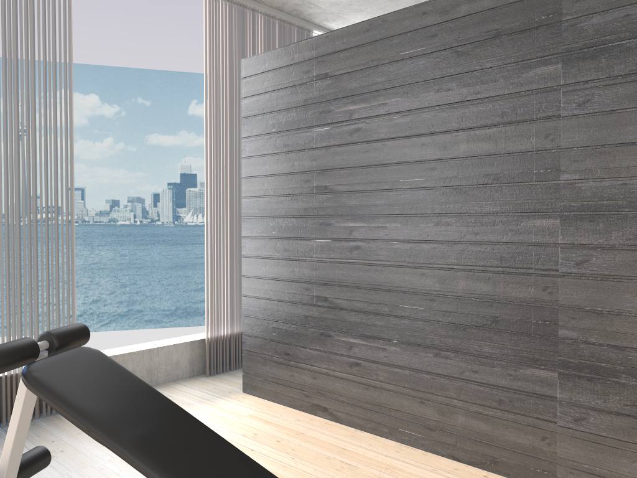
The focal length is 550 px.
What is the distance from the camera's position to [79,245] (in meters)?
30.2

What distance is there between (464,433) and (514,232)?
3.10 ft

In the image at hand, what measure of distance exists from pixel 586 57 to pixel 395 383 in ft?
5.53

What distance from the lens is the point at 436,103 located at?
2.57m

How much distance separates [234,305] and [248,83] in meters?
1.62

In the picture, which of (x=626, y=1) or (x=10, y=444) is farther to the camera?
(x=626, y=1)

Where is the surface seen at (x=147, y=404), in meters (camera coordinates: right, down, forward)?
(-0.53, 0.52, 1.72)

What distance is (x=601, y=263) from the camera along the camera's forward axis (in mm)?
2104

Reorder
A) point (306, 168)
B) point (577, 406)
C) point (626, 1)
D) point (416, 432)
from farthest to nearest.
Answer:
point (306, 168) → point (416, 432) → point (577, 406) → point (626, 1)

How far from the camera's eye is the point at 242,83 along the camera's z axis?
11.5 ft

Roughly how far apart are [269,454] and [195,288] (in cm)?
3039

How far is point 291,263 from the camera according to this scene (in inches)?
128

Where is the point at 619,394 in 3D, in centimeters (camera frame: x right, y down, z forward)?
(113, 58, 207)

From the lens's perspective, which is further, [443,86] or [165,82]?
[165,82]

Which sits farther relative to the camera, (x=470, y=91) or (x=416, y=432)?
(x=416, y=432)

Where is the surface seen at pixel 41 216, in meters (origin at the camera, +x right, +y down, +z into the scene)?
(-1.55, -0.12, 3.08)

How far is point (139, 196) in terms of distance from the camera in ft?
102

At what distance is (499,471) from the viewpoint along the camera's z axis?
240 centimetres

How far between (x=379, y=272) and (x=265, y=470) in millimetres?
1302

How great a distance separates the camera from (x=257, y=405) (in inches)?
131

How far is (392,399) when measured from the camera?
2779mm

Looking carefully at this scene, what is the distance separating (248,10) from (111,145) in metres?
28.8

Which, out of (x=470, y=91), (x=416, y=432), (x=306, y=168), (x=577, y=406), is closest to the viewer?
(x=577, y=406)
